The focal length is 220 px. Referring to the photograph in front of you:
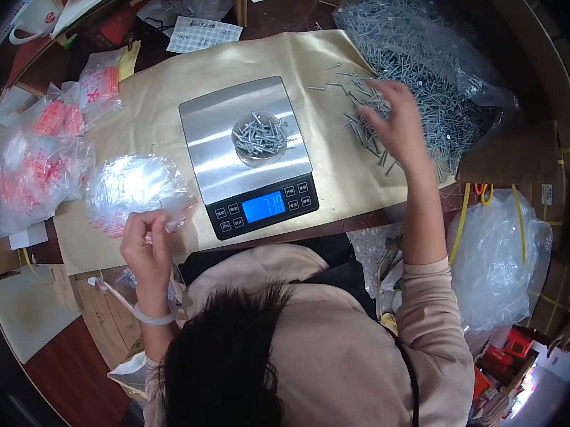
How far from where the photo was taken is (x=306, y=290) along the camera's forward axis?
306 mm

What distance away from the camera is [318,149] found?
33.9 centimetres

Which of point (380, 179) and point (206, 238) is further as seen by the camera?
point (380, 179)

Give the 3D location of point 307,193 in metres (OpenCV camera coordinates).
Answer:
(0.034, -0.030, 0.328)

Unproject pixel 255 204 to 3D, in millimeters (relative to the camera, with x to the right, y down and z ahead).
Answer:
(-43, -13, 320)

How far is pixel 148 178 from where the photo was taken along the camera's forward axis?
11.69 inches

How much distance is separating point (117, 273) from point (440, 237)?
2.218 feet

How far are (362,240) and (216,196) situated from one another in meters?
0.769

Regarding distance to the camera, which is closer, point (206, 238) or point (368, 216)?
point (206, 238)

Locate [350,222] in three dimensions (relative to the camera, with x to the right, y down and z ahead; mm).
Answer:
(113, 15, 364)

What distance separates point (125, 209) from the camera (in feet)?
0.955

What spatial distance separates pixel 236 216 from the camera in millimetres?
316

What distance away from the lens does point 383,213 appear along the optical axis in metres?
0.390

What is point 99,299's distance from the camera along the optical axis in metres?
0.697

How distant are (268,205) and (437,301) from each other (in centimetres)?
28.7

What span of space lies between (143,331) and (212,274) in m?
0.165

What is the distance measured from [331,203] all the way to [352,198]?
0.038m

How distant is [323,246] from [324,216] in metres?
0.079

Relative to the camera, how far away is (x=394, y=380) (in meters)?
0.152

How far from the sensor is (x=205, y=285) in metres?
0.357
